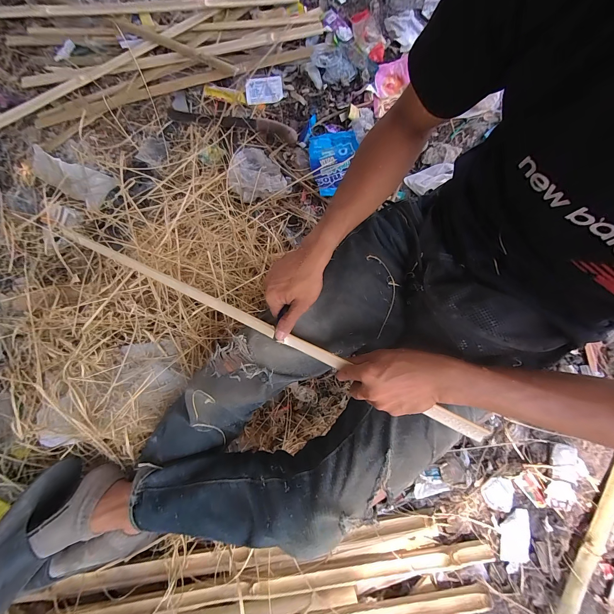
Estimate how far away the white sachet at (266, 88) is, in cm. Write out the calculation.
Opposite edges: (245, 91), (283, 91)
Actual span ≈ 11.3 cm
Span in pixels = 283 − 245 = 38 px
Focal length ≈ 270 px
Distance = focal length × actual span / span in pixels = 270 × 11.3 / 38 = 80.3 cm
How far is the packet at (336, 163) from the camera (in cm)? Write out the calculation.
Opposite edges: (331, 132), (331, 196)
Actual span ≈ 18.2 cm
Span in pixels = 196 − 132 = 64 px
Distance = focal length × actual span / span in pixels = 270 × 18.2 / 64 = 76.8 cm
